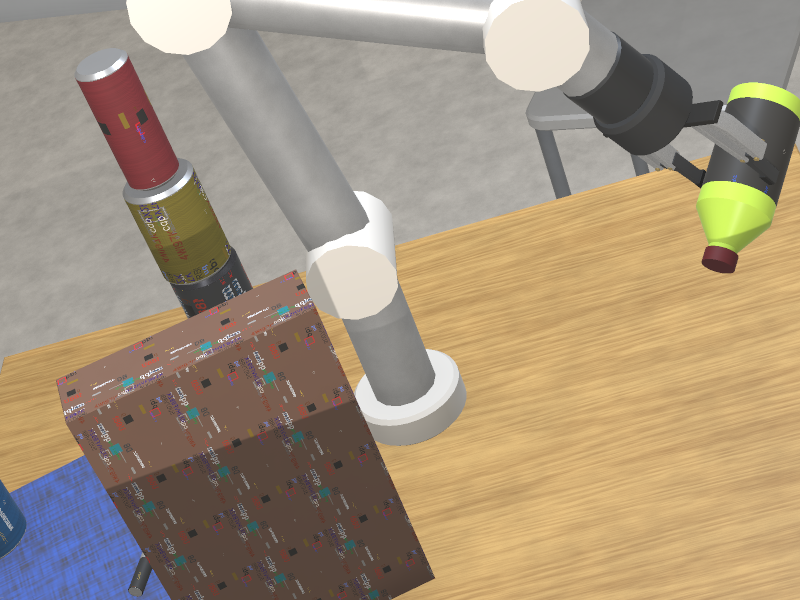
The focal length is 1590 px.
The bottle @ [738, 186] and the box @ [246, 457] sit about 0.49 meters from each other.
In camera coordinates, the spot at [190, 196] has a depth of 1.54 meters.
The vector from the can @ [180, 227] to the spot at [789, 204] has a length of 0.62 meters.
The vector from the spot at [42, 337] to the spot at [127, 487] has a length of 2.36 meters.
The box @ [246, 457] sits 1.25 meters from the camera.
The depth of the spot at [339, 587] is 1.35 meters.
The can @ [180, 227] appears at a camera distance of 1.54 meters.
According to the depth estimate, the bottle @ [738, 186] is 1.38 meters from the camera.
